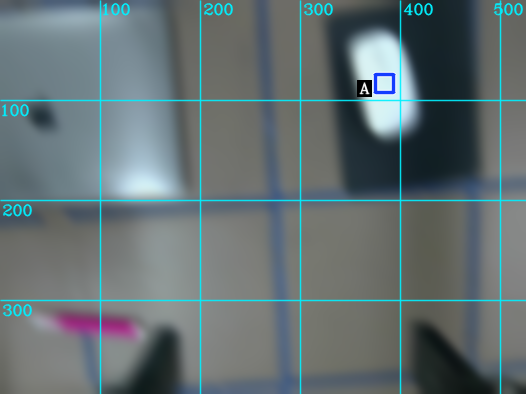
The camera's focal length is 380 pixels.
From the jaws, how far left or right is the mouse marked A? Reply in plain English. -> About 0.116 m right, I think.
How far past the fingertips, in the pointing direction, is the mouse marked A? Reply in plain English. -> 0.266 m ahead.
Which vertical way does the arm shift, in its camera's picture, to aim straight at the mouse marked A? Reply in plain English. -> It's up.
